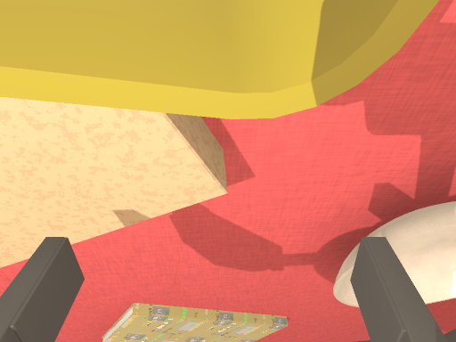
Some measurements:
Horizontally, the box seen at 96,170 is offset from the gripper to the left.
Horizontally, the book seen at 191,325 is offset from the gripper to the left.
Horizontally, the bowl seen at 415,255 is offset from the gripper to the right.
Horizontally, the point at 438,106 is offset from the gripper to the right.
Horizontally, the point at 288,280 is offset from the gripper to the right.
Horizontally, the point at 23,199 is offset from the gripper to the left.
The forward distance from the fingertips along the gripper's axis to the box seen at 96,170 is 0.9 inches.
